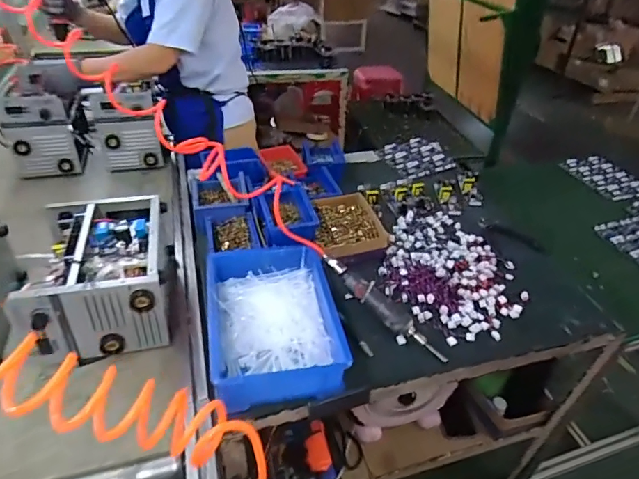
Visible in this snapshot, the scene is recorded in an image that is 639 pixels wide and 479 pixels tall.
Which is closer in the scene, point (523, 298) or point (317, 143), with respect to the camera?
point (523, 298)

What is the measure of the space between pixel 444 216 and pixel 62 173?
1066 millimetres

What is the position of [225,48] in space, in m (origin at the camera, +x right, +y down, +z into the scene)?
(-0.272, -0.555, 1.282)

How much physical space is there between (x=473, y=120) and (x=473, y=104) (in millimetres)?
115

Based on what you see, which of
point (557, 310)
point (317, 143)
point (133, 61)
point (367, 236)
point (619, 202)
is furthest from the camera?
point (317, 143)

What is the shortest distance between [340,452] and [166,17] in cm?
117.8

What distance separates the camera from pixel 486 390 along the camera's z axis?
1095 mm

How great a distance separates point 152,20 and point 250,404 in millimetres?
1065

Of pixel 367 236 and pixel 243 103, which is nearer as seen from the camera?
pixel 367 236

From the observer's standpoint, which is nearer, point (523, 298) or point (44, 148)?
point (523, 298)

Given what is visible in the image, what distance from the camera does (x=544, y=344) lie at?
2.655 feet

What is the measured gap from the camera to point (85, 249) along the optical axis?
2.485ft

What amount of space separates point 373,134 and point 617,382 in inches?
67.66

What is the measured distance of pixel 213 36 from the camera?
1238 millimetres

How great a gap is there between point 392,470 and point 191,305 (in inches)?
23.04

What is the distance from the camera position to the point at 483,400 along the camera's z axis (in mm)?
1056

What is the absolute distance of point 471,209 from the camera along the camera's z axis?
44.34 inches

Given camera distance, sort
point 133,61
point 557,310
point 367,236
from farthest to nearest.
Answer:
point 133,61
point 367,236
point 557,310

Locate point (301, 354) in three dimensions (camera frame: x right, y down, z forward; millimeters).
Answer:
(-29, 191, 733)

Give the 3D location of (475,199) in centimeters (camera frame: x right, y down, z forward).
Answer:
(41.0, -10.5, 116.0)

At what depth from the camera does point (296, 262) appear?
0.866 meters

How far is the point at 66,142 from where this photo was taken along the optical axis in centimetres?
121.9

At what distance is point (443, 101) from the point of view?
8.549ft
